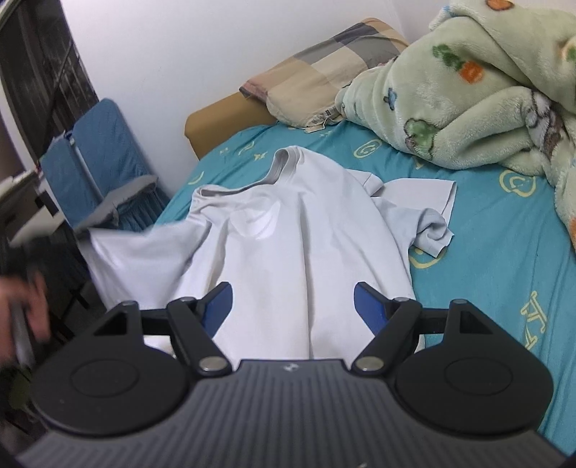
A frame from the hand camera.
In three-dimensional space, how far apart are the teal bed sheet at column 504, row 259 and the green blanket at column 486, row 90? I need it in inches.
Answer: About 10.1 inches.
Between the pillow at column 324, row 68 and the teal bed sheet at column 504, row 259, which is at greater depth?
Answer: The pillow is farther.
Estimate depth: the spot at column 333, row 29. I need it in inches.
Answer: The camera is 37.7 inches from the spot at column 333, row 29.
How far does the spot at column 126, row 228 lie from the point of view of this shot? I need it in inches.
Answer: Roughly 38.3 inches.
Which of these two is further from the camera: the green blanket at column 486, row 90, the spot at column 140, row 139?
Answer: The spot at column 140, row 139 is further.
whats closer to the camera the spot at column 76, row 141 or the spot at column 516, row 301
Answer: That's the spot at column 516, row 301.
